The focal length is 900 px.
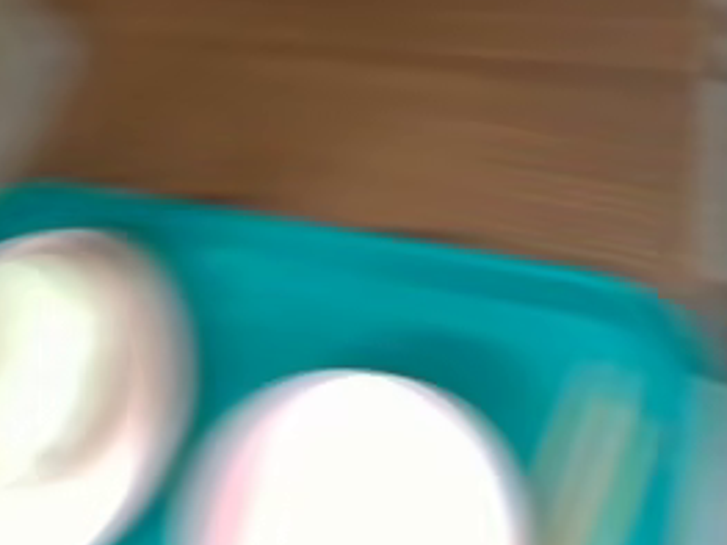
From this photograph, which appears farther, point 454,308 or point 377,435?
point 454,308

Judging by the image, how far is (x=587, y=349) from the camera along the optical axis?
0.370 meters

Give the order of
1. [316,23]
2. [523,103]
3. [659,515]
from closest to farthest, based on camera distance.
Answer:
[659,515] → [523,103] → [316,23]

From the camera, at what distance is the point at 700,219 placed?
37.8cm

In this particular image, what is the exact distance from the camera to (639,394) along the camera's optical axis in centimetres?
35.3

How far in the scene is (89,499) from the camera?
0.413m

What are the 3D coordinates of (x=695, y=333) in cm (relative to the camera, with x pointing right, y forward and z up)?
(12.7, 35.5, -2.3)

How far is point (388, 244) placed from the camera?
1.350 feet

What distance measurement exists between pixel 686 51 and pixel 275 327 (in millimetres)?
226

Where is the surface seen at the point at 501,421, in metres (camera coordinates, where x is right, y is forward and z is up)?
(0.055, 0.368, -0.060)

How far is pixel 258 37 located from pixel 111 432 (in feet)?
0.786

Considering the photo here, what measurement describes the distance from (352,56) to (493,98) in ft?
0.288

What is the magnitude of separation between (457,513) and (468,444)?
0.094 feet

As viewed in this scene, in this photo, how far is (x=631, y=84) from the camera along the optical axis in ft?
1.369

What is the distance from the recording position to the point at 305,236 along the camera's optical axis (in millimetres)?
432

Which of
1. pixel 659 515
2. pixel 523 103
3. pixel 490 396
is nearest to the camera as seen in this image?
pixel 659 515

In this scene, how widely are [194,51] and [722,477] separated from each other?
0.367 meters

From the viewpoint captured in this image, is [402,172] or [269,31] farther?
[269,31]

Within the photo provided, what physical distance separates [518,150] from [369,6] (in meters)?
0.135

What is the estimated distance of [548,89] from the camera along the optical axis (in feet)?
1.416

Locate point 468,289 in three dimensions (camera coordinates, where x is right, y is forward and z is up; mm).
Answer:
(45, 397, -7)

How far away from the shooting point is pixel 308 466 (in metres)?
0.358

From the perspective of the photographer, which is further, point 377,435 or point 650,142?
point 650,142
